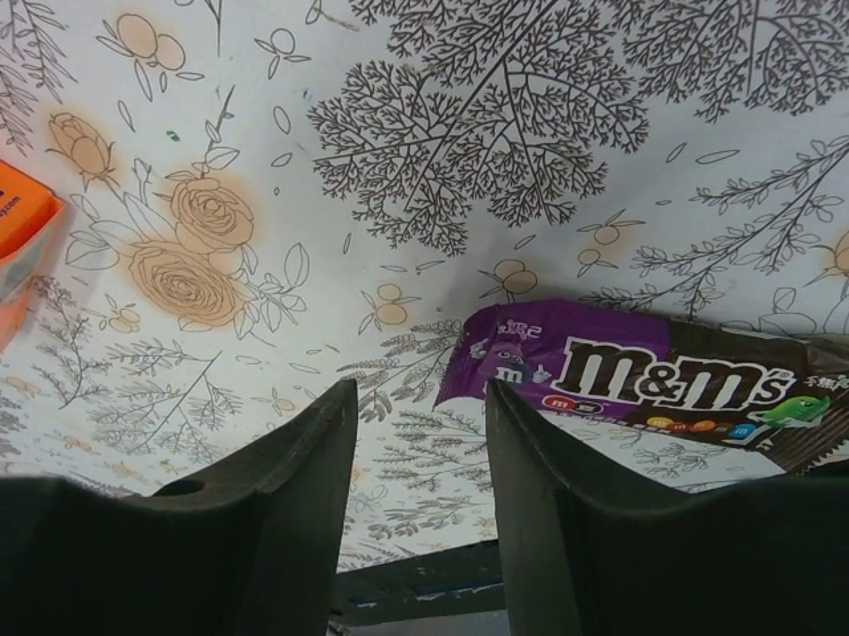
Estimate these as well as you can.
Input: Measure the sideways offset of the purple wrapper at 637,378 from the jaws.
A: left by 2.7 inches
B: right by 2.7 inches
Output: B
Input: Determine the axial distance between the fingertips and the purple wrapper at 637,378. In inches, please.
Output: 0.5 inches
